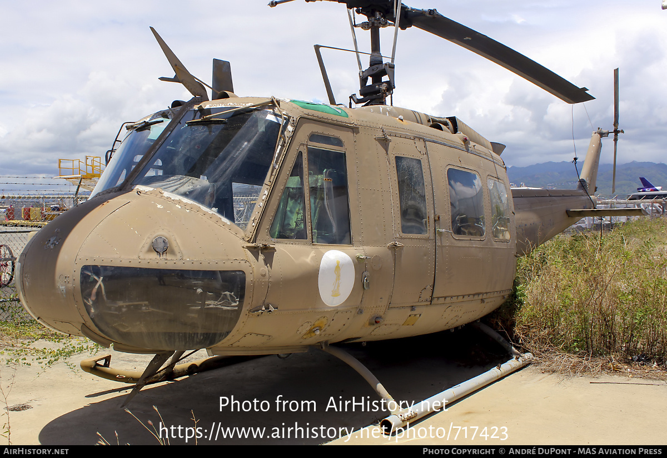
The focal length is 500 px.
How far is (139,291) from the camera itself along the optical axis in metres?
3.26

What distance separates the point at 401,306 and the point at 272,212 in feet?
5.40

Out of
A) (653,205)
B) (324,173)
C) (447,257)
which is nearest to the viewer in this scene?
(324,173)

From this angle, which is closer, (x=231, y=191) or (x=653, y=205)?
(x=231, y=191)

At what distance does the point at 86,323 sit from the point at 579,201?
9.22 m

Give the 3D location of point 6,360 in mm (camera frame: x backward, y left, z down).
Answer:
(-6316, 4154, 1676)

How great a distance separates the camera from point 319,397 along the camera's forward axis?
17.6 feet

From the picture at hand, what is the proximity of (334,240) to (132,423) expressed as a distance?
8.20 feet

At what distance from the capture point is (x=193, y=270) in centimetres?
339

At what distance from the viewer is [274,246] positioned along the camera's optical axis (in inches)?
150

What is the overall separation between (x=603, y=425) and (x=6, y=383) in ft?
20.2

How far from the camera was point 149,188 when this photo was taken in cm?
389

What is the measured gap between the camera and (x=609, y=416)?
4.57 m

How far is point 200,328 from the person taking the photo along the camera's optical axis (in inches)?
137

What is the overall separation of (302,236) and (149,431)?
2184 millimetres

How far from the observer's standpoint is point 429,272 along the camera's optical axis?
16.4ft

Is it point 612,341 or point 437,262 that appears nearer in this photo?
point 437,262

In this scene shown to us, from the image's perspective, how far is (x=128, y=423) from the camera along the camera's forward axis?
178 inches

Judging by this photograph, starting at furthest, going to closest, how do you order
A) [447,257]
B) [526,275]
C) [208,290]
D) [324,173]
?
[526,275] → [447,257] → [324,173] → [208,290]

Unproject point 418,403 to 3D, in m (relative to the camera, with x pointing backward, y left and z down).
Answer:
(-4.50, -0.77, 1.58)

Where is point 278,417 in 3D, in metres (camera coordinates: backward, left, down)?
(-4.81, 0.54, 1.82)

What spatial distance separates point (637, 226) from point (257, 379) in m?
14.2

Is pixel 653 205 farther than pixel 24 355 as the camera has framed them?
Yes
